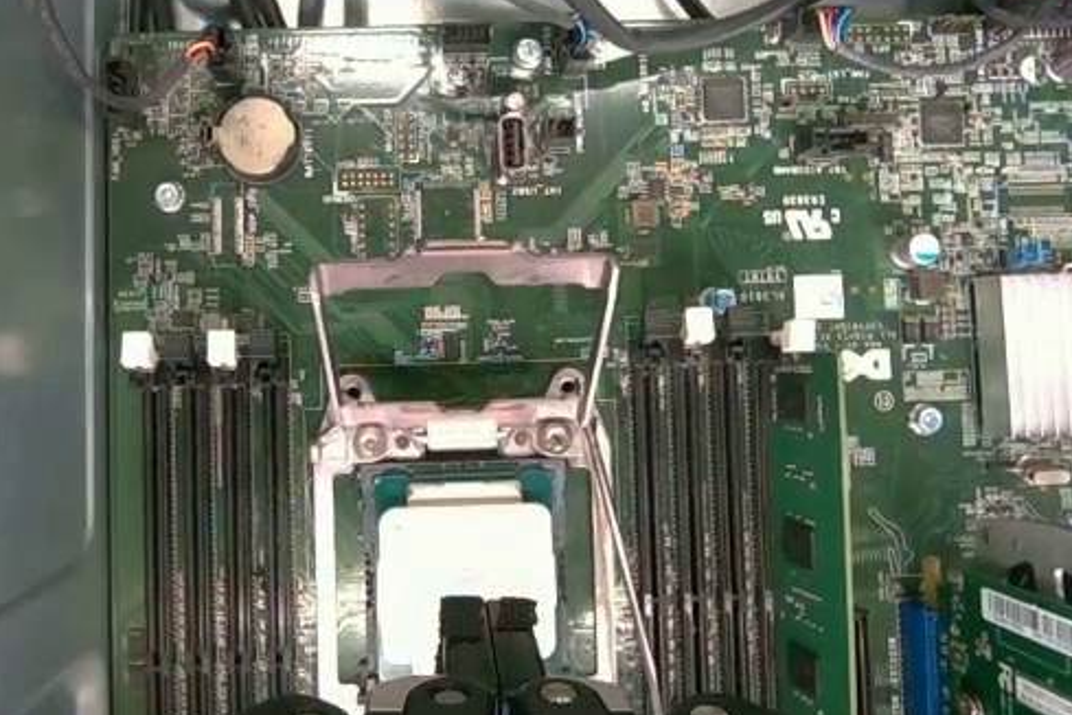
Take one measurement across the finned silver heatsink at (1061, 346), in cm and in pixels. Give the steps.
Actual size ≈ 4.1 cm
Edge pixels: (1059, 272), (1064, 437)
Size in the image = √((1064 - 1059)² + (437 - 272)²) = 165 px
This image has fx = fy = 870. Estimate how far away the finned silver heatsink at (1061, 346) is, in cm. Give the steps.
Depth = focal length × actual size / size in the image = 870 × 4.1 / 165 = 21.6 cm
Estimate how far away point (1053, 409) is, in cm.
21.3
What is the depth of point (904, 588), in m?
0.22
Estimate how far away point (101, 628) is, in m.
0.22
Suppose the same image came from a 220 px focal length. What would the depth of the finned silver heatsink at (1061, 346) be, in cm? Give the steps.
Depth = focal length × actual size / size in the image = 220 × 4.1 / 165 = 5.5 cm
